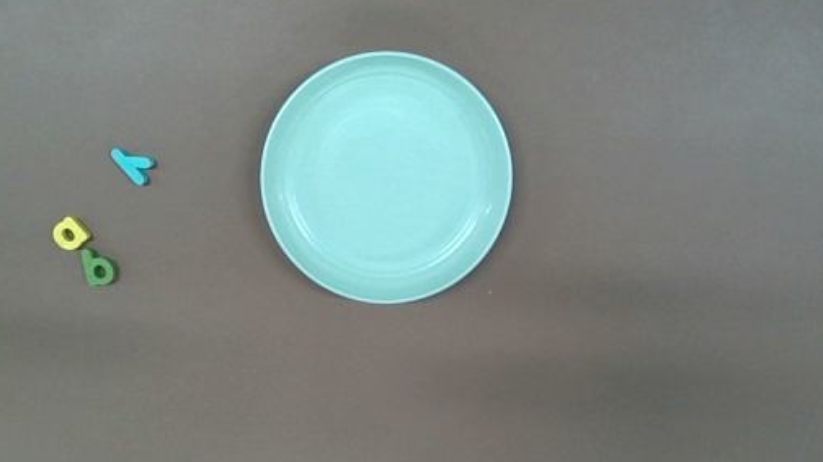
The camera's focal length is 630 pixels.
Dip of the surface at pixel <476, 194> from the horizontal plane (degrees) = 20
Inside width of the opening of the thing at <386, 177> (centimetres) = 19
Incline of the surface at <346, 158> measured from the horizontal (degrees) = 2
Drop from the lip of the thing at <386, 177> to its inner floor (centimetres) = 2
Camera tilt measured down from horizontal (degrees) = 80
